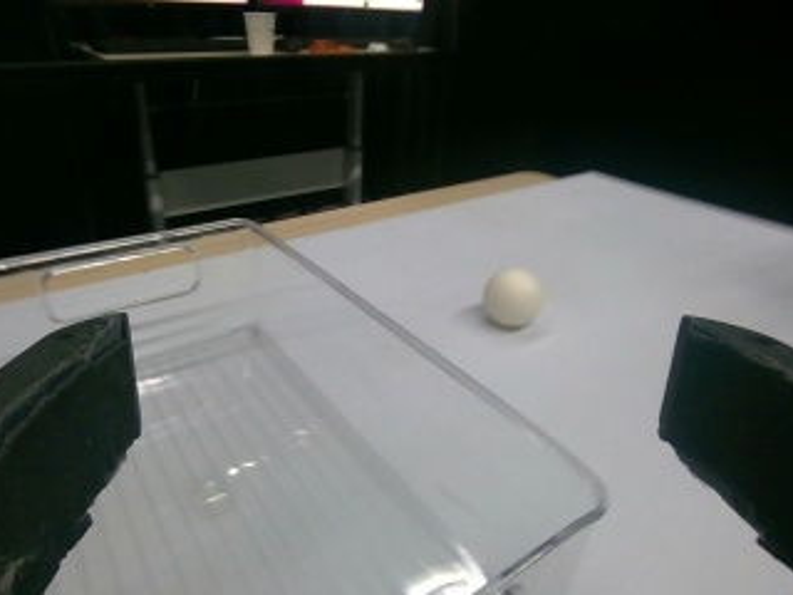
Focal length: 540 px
Is the white ball located at (514, 298)'s width under 2.2 cm? Write 1 for yes and 0 for no.
Answer: 0
The white ball located at (514, 298) is how far from the camera in centimeters?
Answer: Maybe 36.0 cm.
